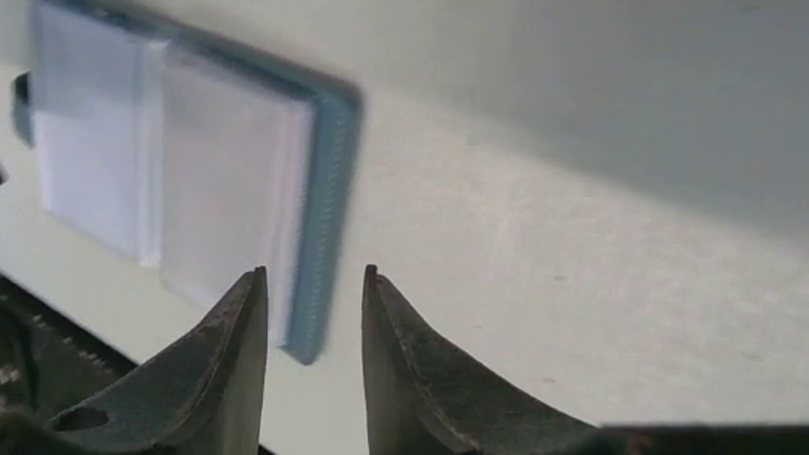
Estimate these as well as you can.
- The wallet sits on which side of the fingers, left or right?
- The wallet? left.
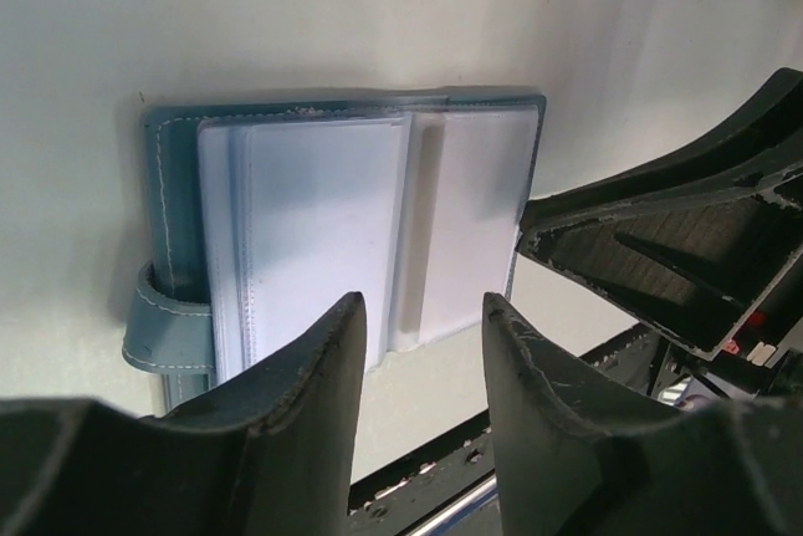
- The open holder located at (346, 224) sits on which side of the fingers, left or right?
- The open holder located at (346, 224)? left.
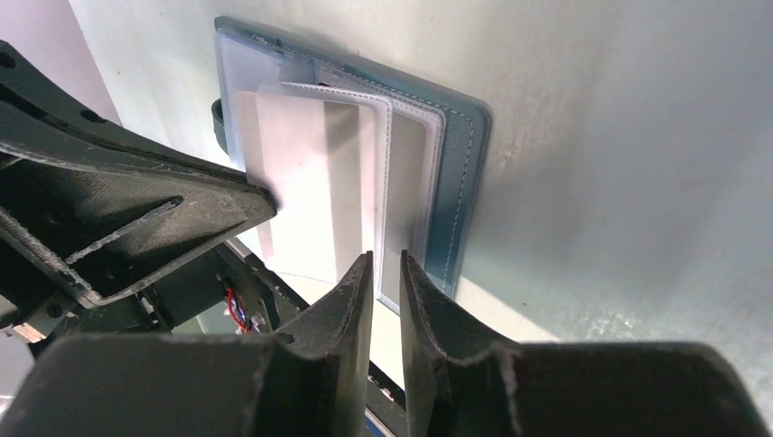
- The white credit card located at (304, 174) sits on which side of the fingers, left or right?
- The white credit card located at (304, 174)? left.
